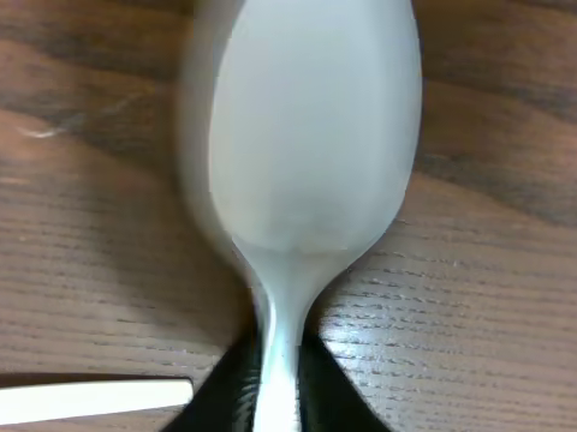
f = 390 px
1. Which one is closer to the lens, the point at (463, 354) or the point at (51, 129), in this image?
point at (51, 129)
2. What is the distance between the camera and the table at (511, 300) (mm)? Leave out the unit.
92
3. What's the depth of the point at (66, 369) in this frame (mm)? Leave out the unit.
99
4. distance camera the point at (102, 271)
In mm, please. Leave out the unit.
87
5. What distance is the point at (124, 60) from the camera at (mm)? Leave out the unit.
69
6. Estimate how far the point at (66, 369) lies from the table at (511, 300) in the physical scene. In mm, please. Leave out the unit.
112
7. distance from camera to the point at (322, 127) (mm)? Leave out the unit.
74
